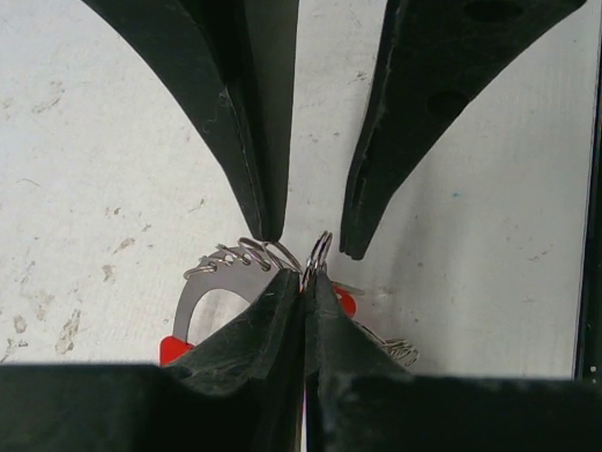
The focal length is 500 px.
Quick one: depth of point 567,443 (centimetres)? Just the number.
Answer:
3.0
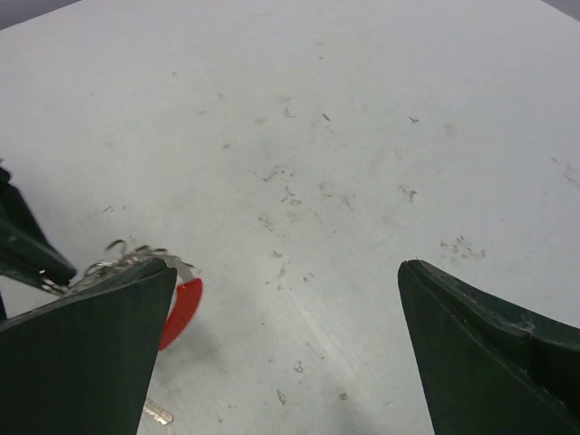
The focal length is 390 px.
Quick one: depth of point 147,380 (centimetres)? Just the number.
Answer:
12.5
